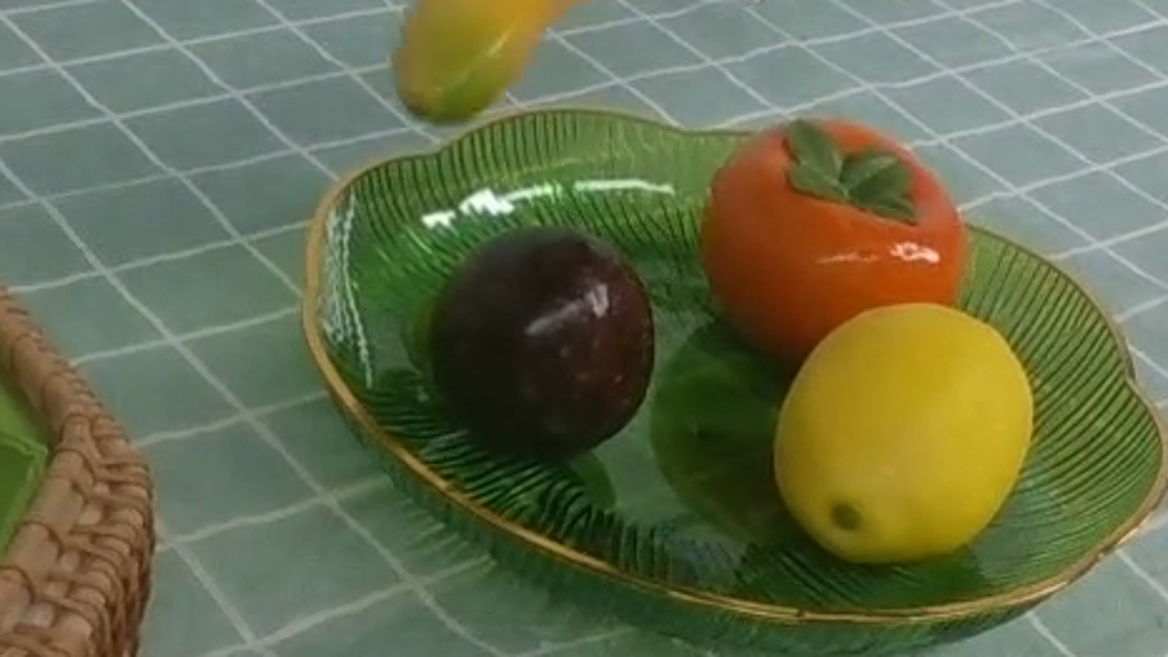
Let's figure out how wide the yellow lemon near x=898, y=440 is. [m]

Approx. 0.066 m.

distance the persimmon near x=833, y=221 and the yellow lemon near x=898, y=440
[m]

Approx. 0.095 m.

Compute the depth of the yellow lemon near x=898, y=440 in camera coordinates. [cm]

Approx. 58.6 cm.

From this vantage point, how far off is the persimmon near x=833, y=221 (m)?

Approx. 0.660 m.

